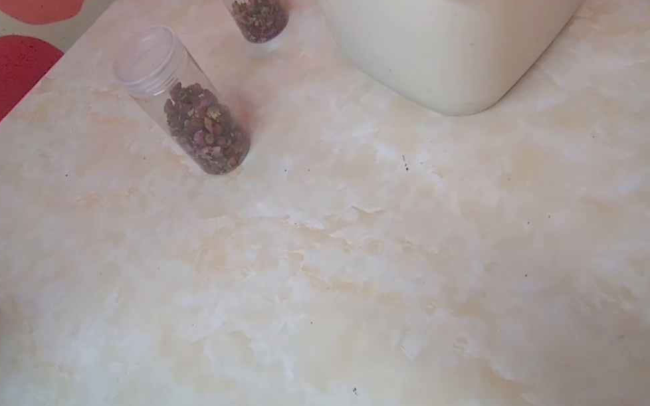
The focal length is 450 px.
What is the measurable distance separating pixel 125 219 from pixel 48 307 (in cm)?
9.9

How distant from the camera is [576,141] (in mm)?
320

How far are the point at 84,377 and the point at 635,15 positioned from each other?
0.52 m

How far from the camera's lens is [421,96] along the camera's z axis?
357 millimetres

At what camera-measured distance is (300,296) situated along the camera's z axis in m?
0.34

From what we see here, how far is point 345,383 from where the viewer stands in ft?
0.97

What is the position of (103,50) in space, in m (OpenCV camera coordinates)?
(-0.287, -0.185, 0.591)

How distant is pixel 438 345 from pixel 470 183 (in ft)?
0.38

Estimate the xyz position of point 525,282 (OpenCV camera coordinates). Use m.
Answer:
(0.132, 0.049, 0.287)

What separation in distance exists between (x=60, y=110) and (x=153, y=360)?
14.04 inches

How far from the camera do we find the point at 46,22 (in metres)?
0.64

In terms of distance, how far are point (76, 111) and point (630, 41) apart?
57.1cm

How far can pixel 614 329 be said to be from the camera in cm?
25.8

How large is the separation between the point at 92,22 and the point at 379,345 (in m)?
0.65

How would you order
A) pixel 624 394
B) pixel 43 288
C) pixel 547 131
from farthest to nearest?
pixel 43 288 → pixel 547 131 → pixel 624 394

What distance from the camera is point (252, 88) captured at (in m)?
0.46

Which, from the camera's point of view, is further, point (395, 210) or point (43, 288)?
point (43, 288)

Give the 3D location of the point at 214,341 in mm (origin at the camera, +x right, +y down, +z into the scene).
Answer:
(-84, 99, 343)

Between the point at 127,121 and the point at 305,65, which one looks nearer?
the point at 305,65

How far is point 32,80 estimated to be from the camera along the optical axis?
0.65m

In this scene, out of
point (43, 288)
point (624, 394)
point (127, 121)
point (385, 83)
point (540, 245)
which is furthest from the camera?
point (127, 121)

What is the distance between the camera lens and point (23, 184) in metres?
0.51
